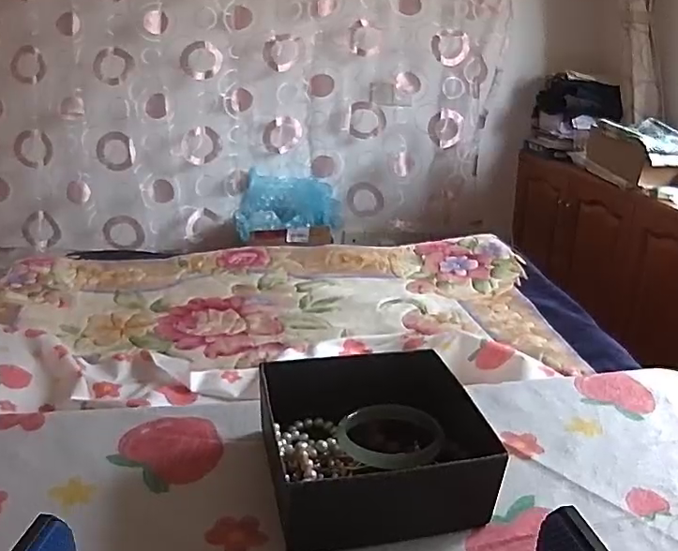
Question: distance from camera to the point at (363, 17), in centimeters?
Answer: About 202.0 centimeters.

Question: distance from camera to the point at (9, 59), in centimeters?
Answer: About 176.5 centimeters.

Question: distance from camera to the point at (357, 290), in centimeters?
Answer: About 136.8 centimeters.

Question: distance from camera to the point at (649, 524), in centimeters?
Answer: About 31.5 centimeters.

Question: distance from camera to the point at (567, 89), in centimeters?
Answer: About 206.3 centimeters.

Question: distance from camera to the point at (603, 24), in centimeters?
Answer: About 214.7 centimeters.

